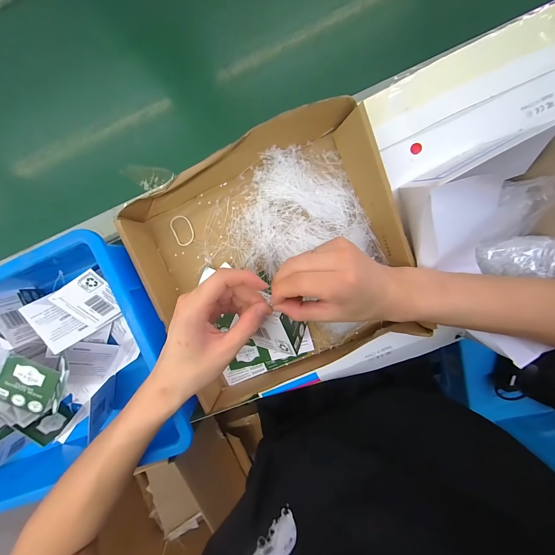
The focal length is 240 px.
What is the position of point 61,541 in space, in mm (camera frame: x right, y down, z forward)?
(-205, 251, 226)

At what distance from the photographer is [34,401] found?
0.987 feet

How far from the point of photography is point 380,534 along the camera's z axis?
0.230m

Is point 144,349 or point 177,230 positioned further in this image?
point 177,230

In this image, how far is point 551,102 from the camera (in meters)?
0.283

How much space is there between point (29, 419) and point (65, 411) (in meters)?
0.041

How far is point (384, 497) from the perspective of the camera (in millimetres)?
249

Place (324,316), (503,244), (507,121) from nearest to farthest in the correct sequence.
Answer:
(324,316), (503,244), (507,121)

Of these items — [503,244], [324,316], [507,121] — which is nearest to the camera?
[324,316]

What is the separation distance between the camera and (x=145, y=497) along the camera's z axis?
0.979m

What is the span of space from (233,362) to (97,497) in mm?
183

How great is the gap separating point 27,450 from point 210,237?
0.455m

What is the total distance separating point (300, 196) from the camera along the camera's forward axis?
29.8cm

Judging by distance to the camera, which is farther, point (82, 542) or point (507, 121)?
point (507, 121)

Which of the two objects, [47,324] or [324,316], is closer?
[324,316]

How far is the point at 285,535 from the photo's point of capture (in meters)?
0.207

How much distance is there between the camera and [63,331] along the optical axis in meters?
0.307

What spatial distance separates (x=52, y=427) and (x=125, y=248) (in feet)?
0.939

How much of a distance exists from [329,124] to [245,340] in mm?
266

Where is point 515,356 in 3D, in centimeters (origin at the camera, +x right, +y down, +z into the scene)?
(24.4, 8.1, 24.3)

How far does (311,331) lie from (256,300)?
0.133m

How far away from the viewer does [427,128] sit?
0.298 meters

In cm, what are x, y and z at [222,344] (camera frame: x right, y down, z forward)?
(-5.0, 6.1, 21.5)
